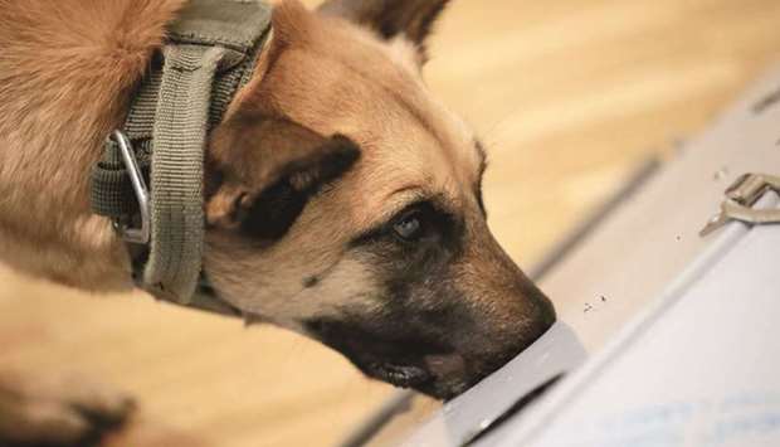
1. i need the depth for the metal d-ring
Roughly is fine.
60cm
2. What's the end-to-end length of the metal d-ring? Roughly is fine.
5cm
